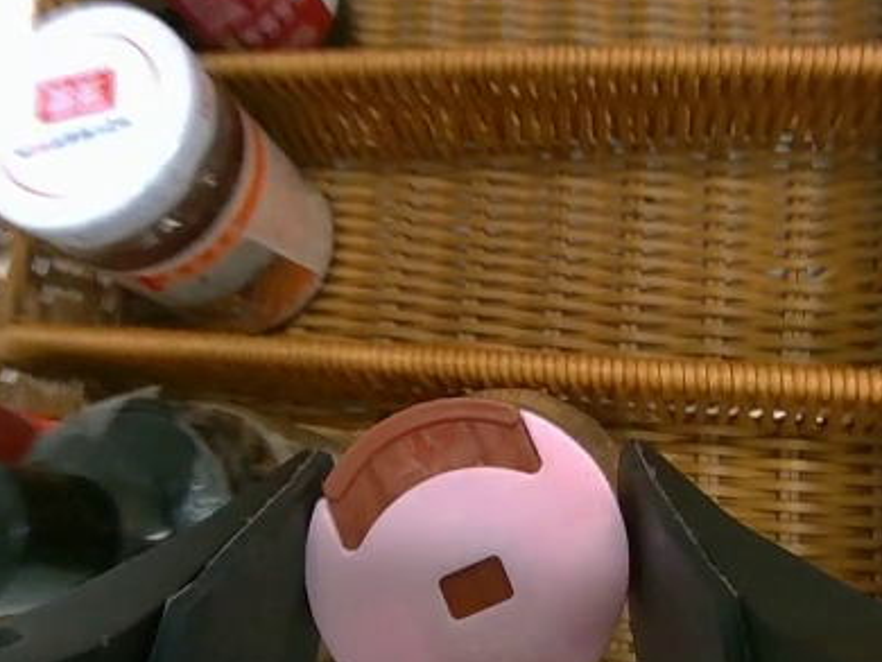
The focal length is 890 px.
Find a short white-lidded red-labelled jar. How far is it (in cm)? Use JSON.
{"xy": [132, 163], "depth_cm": 20.6}
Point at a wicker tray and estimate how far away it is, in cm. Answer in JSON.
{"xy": [654, 152], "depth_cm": 28.0}
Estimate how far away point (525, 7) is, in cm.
30.2
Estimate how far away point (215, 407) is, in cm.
18.1
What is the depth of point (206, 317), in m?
0.270
